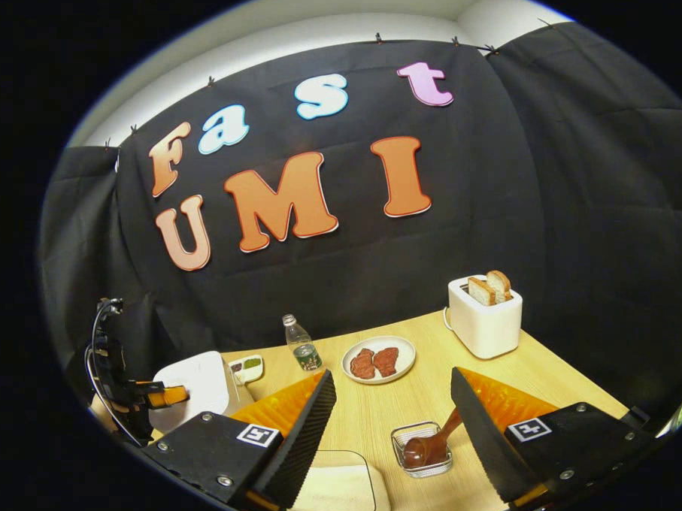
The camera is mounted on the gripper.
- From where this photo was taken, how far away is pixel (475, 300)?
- Approx. 44.9 cm
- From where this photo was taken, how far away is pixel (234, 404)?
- Approx. 31.9 cm
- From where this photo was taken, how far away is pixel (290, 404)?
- Approx. 9.5 cm
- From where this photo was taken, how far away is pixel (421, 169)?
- Approx. 73.1 cm
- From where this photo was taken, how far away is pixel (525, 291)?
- Approx. 77.3 cm
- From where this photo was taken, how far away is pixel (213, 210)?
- Approx. 79.6 cm
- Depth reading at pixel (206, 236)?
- Approx. 82.2 cm
